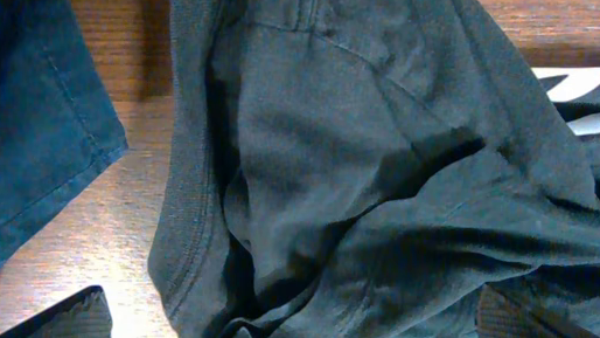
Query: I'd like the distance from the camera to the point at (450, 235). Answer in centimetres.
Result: 18.3 centimetres or so.
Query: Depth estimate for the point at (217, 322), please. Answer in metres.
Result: About 0.181 metres from the camera.
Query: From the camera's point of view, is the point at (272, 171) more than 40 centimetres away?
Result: no
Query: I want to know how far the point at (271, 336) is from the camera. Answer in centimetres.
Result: That's 17.7 centimetres.
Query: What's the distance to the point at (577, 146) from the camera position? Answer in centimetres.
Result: Its depth is about 16.6 centimetres.
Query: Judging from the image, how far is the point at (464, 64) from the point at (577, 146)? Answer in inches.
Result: About 2.6 inches apart.
